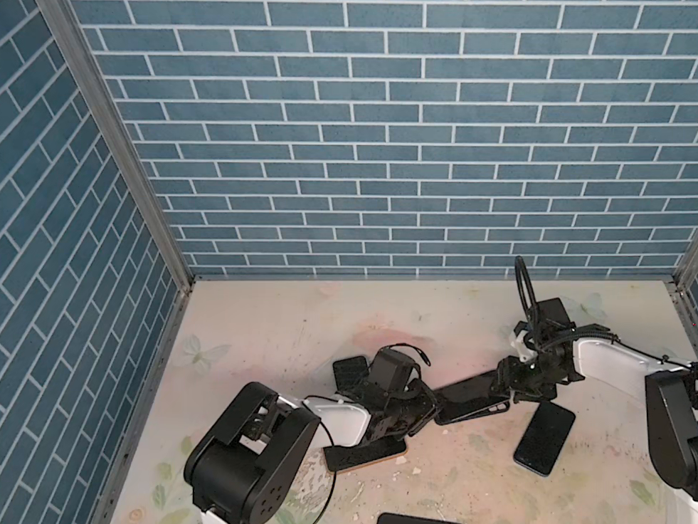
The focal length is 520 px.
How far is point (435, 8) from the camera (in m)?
0.822
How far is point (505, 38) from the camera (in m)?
0.852
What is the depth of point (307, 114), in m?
0.955
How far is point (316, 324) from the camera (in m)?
1.159
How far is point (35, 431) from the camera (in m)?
0.775
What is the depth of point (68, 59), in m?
0.853
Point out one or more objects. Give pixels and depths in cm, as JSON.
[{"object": "blue-edged black phone", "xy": [537, 451], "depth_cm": 96.7}]
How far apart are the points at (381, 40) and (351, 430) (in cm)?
62.8
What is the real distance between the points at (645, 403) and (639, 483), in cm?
40.9
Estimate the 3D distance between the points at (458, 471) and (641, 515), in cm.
31.6
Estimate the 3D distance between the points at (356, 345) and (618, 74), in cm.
70.7
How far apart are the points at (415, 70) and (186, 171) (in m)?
0.498
